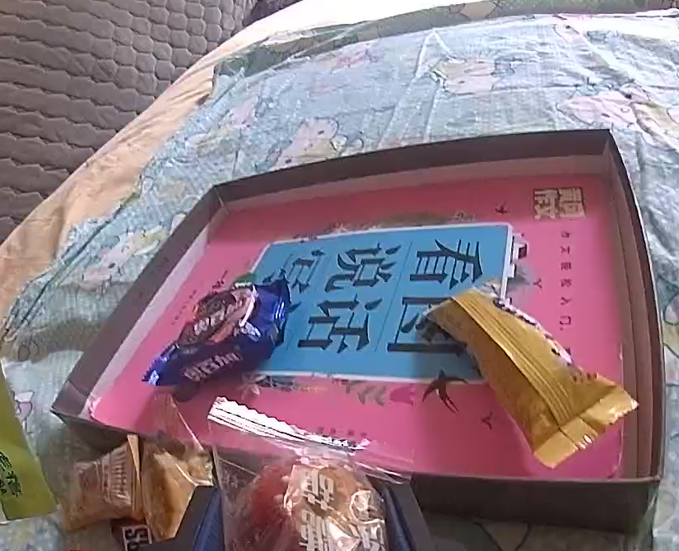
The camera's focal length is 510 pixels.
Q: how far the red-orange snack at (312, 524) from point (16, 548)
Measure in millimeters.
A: The distance is about 237 mm.
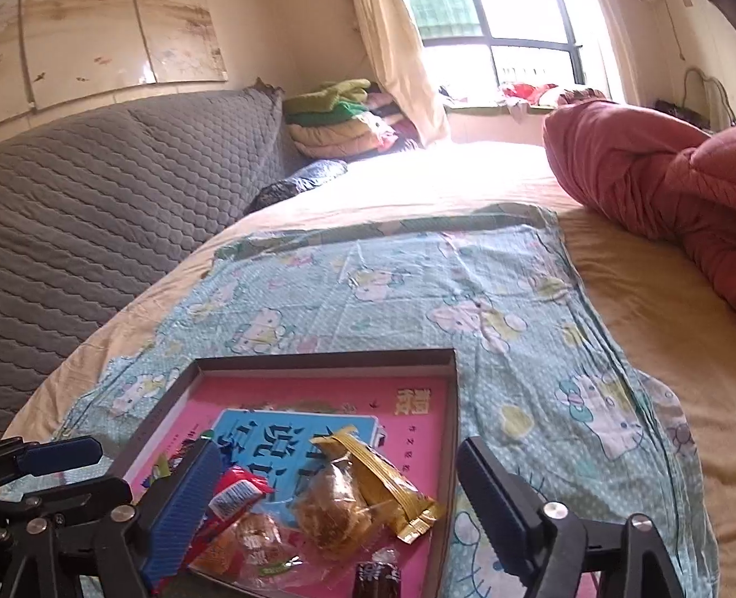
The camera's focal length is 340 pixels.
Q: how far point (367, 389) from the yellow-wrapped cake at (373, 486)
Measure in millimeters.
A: The distance is about 123 mm.
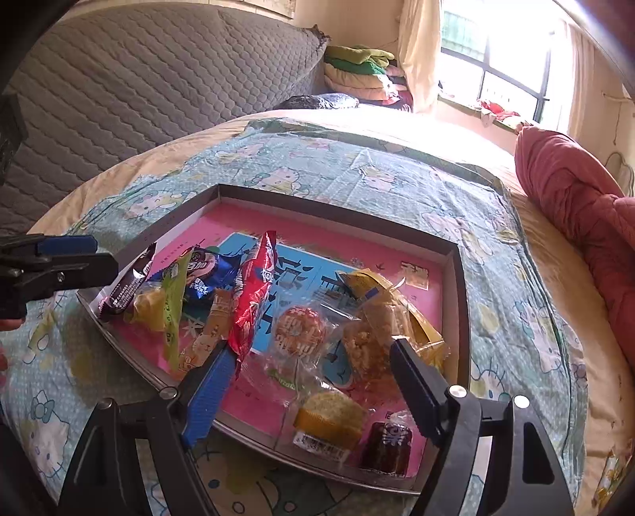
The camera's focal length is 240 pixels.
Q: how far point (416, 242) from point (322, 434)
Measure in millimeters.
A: The distance is about 204 mm.
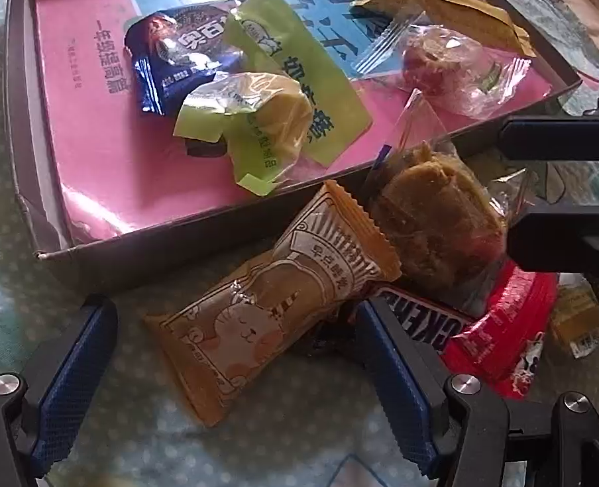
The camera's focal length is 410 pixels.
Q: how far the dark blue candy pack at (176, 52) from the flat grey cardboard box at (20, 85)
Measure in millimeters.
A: The distance is about 67 mm.
